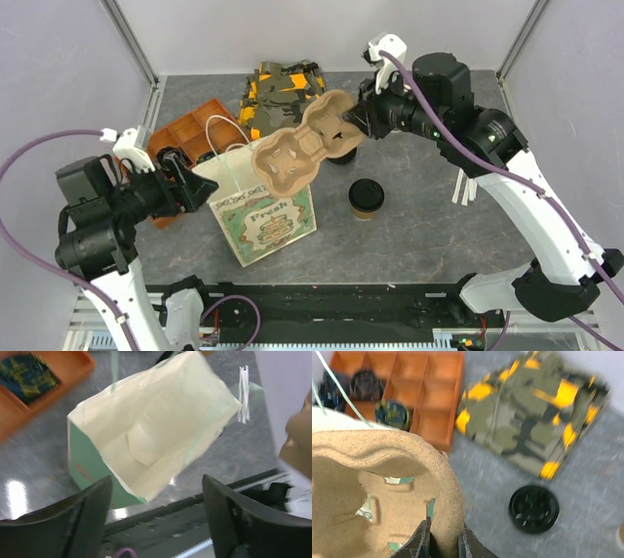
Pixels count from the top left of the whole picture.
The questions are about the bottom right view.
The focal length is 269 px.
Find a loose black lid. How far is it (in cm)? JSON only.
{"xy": [534, 510], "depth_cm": 51.1}
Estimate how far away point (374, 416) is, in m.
0.662
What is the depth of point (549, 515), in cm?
49.5
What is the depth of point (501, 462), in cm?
59.5
